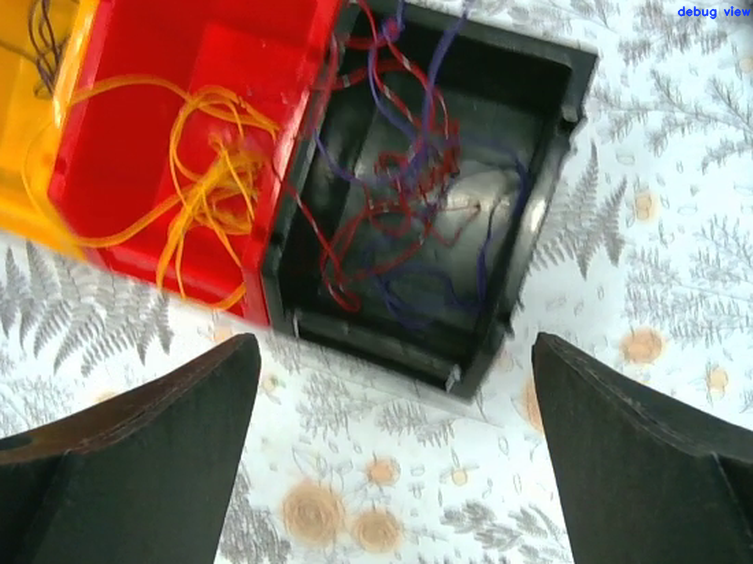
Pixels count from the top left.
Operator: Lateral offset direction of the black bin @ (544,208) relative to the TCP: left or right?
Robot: Right
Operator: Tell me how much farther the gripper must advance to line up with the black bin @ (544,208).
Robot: 9.6 centimeters
